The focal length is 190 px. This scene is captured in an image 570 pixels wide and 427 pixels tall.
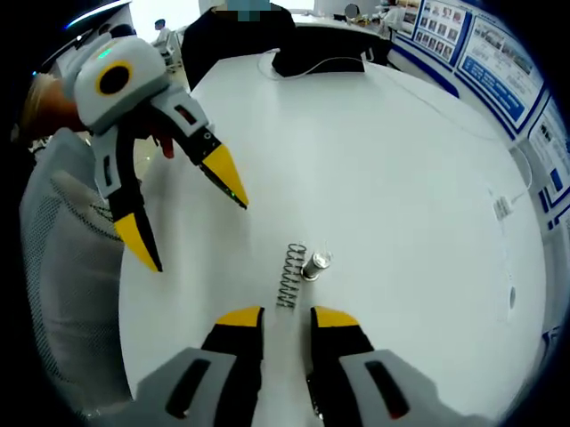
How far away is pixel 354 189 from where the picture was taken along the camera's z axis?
0.617 ft

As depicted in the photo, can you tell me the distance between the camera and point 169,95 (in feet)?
0.342

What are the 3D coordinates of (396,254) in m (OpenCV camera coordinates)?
(0.106, 0.034, 0.160)

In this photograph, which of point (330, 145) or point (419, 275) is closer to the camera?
point (419, 275)

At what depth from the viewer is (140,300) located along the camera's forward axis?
13.6cm

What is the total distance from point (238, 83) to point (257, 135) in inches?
7.55

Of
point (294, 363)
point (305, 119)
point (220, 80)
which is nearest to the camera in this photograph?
point (294, 363)

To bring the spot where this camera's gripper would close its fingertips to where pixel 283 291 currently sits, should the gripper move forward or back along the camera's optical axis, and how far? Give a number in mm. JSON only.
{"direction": "forward", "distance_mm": 21}

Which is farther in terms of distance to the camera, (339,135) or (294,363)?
(339,135)

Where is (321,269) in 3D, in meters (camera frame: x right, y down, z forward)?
(0.019, 0.028, 0.103)

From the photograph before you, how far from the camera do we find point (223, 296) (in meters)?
0.144

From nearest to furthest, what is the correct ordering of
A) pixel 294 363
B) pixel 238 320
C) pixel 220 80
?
pixel 238 320, pixel 294 363, pixel 220 80

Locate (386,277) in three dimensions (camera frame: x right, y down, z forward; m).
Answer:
(0.090, 0.053, 0.151)

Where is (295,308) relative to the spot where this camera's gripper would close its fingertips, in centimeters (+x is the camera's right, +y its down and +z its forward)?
(0.2, 1.1, 1.6)

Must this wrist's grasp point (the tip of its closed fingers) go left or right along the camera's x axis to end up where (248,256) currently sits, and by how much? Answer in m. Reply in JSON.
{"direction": "left", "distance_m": 0.039}

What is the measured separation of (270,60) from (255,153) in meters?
0.372

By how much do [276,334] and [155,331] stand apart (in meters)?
0.122

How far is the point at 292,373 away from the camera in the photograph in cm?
11.7

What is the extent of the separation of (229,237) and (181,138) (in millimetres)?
96

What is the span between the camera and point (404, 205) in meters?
0.181

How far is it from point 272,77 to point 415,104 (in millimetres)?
318

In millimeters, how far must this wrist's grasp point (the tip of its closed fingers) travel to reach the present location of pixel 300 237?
62

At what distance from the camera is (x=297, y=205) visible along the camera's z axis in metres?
0.180

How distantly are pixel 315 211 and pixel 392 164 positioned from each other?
12.7 cm

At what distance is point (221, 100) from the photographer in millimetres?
263

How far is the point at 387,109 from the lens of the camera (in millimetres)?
263
